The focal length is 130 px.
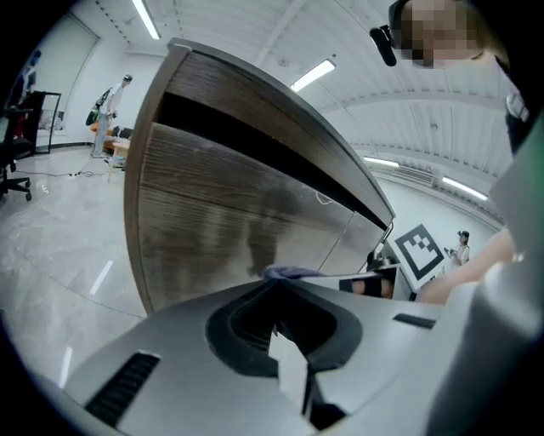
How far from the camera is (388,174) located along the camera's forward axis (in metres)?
3.434

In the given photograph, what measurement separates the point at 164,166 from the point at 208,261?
0.425ft

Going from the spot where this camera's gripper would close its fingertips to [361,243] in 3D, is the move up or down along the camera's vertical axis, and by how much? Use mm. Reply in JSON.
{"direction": "down", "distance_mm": 38}

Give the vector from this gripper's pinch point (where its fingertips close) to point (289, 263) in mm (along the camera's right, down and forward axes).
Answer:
(22, 39, 134)

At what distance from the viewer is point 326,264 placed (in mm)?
320

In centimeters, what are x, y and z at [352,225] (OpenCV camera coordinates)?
(19.7, 2.1, 29.4)

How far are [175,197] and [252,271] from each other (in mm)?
162

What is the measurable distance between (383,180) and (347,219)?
5174 millimetres

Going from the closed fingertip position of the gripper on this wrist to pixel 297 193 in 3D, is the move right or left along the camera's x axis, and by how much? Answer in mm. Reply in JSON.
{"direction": "right", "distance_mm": 26}

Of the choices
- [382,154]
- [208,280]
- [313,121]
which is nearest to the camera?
[313,121]

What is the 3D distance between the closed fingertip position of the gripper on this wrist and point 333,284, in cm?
6.8

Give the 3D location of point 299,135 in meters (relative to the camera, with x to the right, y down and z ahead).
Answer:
(0.031, -0.099, 0.140)

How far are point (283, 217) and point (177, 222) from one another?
138 millimetres

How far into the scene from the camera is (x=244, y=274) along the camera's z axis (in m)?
0.204

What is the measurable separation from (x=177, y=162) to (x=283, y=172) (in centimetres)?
12.2

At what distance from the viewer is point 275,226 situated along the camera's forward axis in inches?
7.39

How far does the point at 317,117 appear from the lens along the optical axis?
138 mm

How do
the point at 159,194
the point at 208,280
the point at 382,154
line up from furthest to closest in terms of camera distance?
1. the point at 382,154
2. the point at 208,280
3. the point at 159,194

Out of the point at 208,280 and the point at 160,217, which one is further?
the point at 208,280

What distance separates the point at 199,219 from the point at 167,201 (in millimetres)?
39

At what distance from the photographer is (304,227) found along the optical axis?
217mm

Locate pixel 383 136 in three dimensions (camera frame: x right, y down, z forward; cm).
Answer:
(279.6, -204.9, 235.3)

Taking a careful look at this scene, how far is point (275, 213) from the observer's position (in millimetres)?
178

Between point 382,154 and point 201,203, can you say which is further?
point 382,154

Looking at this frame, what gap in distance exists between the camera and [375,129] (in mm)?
2334

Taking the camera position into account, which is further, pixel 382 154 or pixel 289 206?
pixel 382 154

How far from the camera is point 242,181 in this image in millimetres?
139
